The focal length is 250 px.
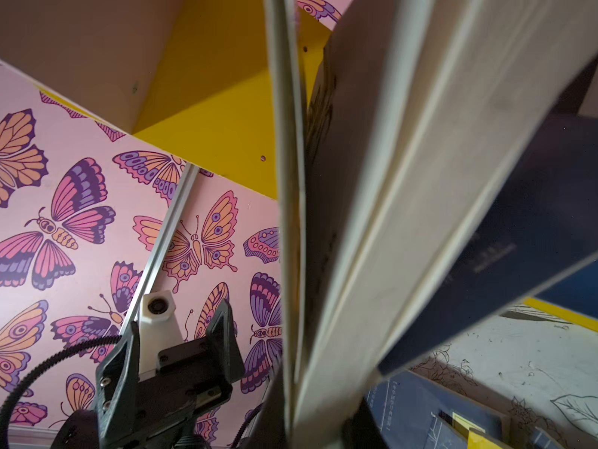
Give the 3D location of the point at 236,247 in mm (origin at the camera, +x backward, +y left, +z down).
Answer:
(-687, 166, 57)

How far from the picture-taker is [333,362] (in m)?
0.067

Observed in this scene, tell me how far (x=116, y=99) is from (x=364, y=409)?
252 mm

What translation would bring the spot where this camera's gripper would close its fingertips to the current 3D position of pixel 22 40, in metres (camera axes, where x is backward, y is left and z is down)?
(-0.020, 0.124, -0.123)

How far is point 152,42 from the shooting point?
0.226 m

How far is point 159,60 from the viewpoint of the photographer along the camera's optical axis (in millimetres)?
251

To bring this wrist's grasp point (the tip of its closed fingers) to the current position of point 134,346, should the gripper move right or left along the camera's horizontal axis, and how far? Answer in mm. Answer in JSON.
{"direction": "left", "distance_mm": 132}

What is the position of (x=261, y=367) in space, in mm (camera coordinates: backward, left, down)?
(-745, 106, 386)

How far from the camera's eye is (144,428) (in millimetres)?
222

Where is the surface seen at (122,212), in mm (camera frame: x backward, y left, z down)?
(-615, 409, -28)

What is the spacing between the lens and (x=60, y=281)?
1.971 ft

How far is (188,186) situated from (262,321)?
1.291 ft

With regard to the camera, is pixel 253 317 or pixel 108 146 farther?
pixel 253 317

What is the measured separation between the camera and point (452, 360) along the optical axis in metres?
0.287

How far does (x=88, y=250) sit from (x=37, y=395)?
12.78 inches

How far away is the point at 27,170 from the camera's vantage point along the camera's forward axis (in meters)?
0.567

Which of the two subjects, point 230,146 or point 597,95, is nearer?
point 597,95

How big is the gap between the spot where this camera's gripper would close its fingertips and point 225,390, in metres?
0.230

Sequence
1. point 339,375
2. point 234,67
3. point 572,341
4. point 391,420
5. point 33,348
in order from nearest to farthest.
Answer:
point 339,375
point 572,341
point 234,67
point 391,420
point 33,348

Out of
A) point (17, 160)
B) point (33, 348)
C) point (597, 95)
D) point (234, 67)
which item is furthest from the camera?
point (33, 348)

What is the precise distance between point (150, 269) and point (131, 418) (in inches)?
18.31

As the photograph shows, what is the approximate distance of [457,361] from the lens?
28.1 centimetres

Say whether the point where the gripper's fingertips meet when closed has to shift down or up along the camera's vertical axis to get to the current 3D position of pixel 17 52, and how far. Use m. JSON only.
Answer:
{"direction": "up", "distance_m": 0.118}

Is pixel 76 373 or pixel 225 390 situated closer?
pixel 225 390

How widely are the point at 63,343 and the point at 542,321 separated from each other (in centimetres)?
87.4

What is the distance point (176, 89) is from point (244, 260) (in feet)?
1.599

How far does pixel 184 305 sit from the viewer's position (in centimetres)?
67.2
